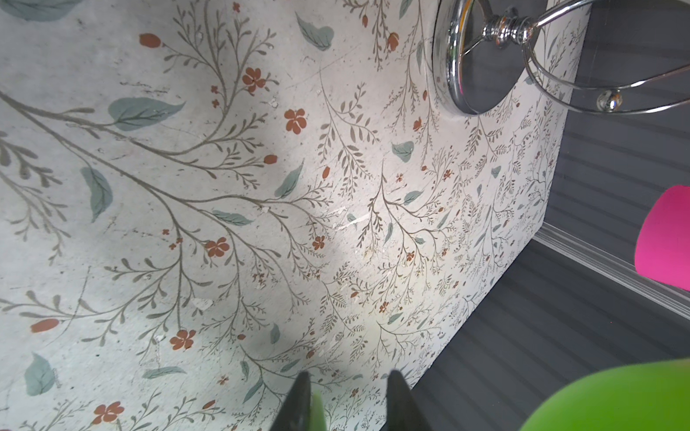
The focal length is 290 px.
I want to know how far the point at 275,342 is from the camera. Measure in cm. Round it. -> 28 cm
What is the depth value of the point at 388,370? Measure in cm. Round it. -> 51 cm
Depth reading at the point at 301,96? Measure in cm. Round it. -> 19 cm
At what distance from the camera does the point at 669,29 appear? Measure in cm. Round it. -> 39 cm
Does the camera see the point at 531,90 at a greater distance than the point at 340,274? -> yes
